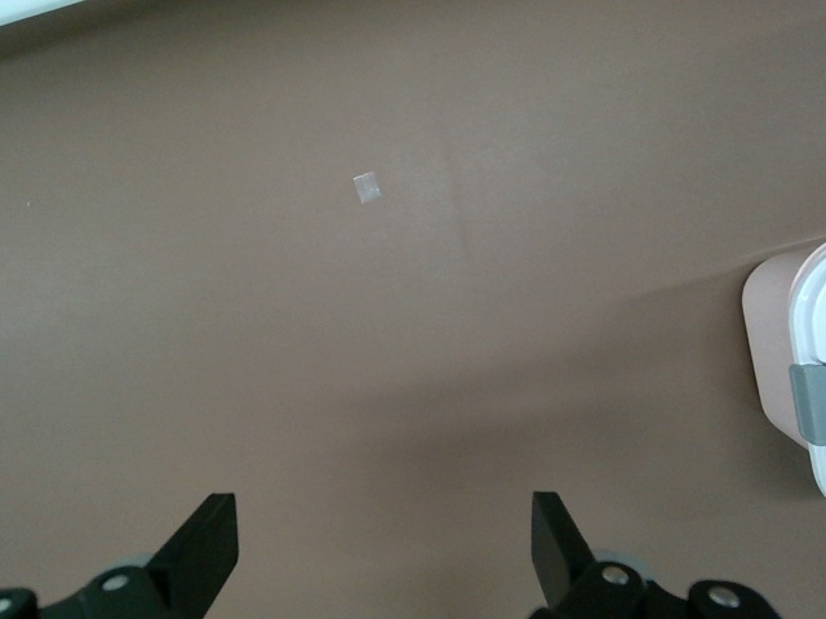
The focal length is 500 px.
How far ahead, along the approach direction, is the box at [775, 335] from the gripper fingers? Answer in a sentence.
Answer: The forward distance from the fingertips along the approach axis to the box at [775, 335] is 26.5 centimeters.
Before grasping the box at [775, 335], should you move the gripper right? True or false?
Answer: True.
